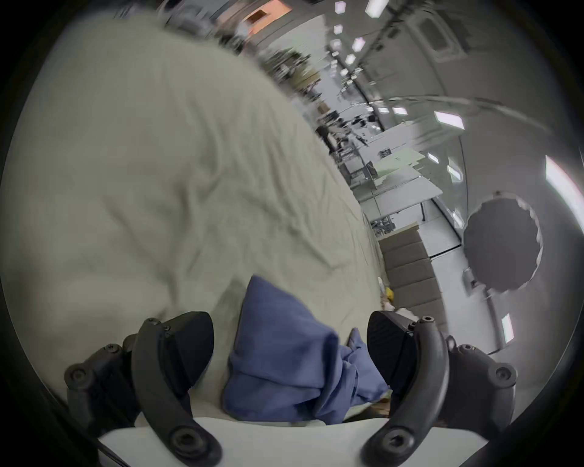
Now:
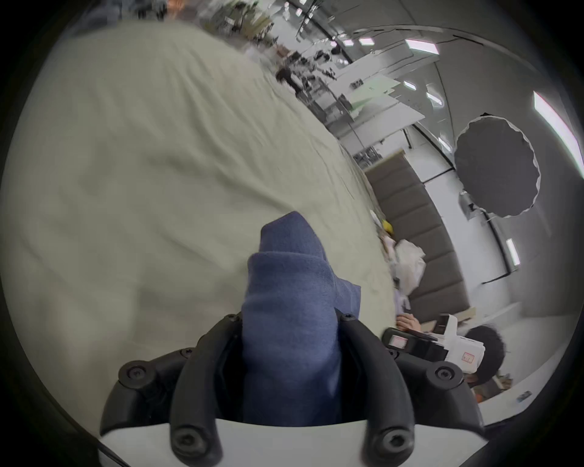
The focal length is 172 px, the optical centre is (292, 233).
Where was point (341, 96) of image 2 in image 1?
[369, 163]
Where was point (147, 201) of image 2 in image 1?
[244, 227]
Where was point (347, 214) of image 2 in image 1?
[360, 276]
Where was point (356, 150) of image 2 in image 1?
[373, 218]
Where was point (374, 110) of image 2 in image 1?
[397, 181]
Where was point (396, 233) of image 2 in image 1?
[396, 300]
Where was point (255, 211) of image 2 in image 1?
[306, 258]
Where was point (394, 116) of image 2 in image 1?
[414, 189]
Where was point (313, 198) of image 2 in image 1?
[340, 258]
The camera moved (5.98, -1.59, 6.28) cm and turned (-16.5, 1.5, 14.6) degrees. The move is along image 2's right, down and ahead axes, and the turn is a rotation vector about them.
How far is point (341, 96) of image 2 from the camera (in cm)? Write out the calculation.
Match in image 1: (369, 163)
Lens distortion: too large to triangulate
Depth by eye ~ 273.3 cm
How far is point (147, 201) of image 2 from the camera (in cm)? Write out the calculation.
Match in image 1: (244, 227)
Lens distortion: too large to triangulate
Depth by eye ~ 11.0 cm
